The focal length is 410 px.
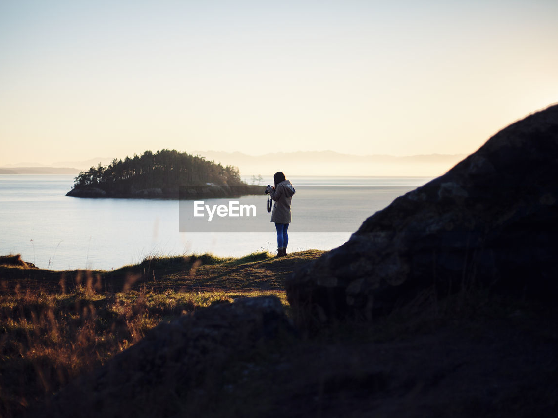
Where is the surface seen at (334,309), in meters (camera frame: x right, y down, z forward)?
(0.56, 1.01, 4.13)

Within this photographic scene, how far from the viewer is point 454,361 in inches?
123

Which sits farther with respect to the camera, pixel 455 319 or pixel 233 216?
pixel 233 216

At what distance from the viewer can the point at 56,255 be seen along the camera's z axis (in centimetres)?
2415

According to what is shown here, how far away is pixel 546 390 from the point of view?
8.95ft

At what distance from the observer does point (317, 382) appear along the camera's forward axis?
2.98 m

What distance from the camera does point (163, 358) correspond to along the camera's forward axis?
3.44m

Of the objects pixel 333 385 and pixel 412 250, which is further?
pixel 412 250

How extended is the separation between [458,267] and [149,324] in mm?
4584

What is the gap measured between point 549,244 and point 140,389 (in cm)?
394

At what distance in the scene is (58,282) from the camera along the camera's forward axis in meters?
11.2

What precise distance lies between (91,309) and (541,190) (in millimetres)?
7202

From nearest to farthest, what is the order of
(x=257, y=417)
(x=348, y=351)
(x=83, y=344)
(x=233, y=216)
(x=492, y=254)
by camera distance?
(x=257, y=417), (x=348, y=351), (x=492, y=254), (x=83, y=344), (x=233, y=216)

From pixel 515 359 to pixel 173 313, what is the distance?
5.44m

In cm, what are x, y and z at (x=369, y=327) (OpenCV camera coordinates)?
(83, 109, 380)

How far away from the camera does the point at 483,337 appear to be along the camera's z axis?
3451mm

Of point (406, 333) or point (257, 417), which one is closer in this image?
point (257, 417)

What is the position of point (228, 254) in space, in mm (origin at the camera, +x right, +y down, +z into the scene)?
(-2848, 2574, 23118)

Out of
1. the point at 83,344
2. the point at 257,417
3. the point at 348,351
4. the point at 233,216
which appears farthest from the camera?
the point at 233,216

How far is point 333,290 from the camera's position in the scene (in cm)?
414

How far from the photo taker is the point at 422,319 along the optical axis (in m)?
3.73

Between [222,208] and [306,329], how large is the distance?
64.7 meters

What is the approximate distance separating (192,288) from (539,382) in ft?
26.6
